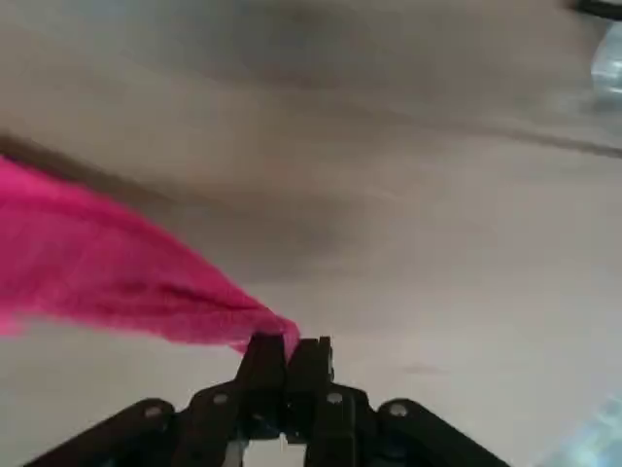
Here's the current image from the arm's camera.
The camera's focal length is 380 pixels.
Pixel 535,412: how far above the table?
0.0 cm.
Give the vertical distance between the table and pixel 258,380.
12.3 cm.
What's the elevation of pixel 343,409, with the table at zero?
14.0 cm.
